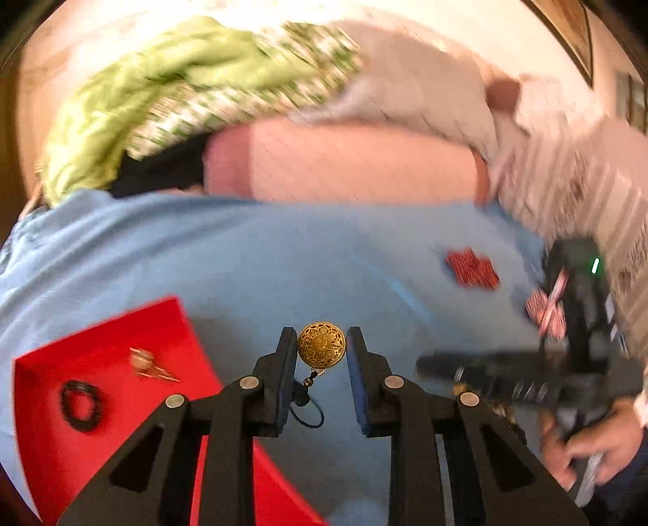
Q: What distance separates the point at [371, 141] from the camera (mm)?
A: 504 mm
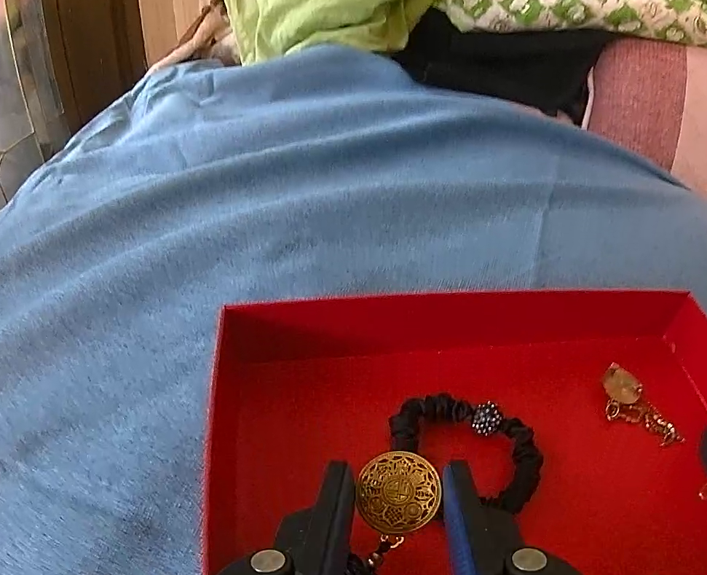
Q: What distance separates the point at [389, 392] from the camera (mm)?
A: 181 mm
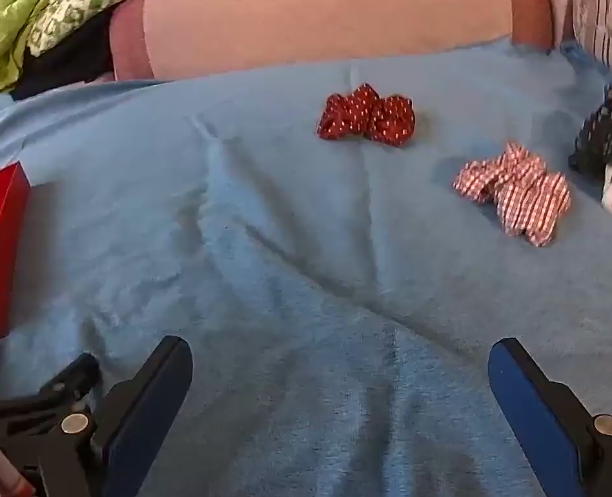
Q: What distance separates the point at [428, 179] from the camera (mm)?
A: 305 mm
